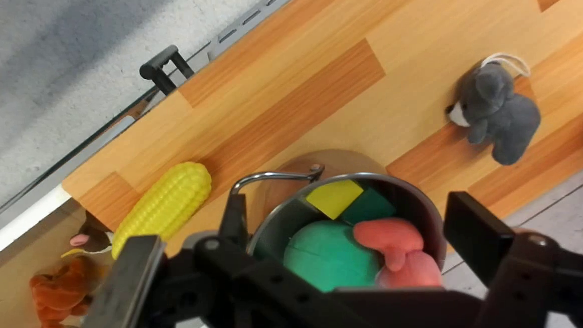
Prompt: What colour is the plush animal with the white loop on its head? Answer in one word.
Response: Grey

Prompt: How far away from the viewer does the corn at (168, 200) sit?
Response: roughly 237 mm

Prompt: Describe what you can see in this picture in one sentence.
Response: A black gripper is above a metal pot holding colourful objects on a wooden surface, with a yellow toy corn cob and a grey plush animal nearby.

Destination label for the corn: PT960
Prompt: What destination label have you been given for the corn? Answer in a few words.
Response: PT960

